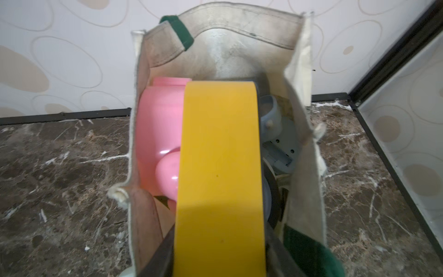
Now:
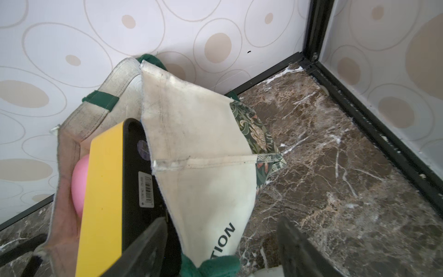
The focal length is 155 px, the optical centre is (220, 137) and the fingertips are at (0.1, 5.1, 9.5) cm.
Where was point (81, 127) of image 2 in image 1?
[159, 50]
